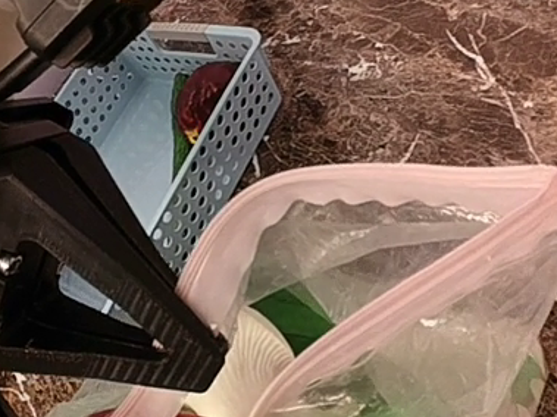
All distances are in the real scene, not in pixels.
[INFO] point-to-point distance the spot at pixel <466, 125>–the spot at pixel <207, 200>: 0.223 m
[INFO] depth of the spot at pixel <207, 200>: 0.408 m
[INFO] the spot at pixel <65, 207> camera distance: 0.114 m
